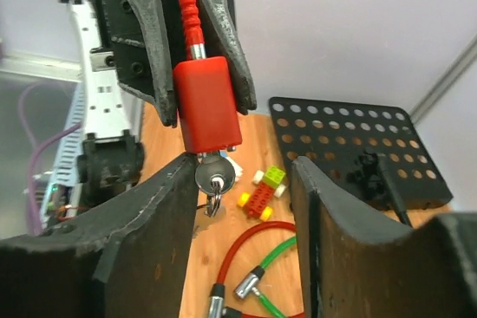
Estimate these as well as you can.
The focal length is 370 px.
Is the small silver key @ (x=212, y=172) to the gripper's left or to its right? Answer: I'm going with left.
